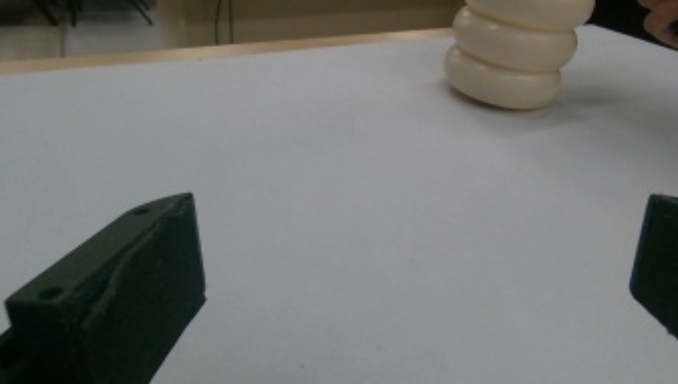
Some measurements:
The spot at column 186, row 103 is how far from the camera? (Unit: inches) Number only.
13.5
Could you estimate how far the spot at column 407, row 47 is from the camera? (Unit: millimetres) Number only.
496
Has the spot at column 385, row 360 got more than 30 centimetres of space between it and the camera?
no
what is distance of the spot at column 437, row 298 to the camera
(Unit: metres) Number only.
0.189
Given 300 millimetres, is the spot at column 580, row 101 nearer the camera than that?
no
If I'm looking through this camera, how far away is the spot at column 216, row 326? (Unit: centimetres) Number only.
17.4
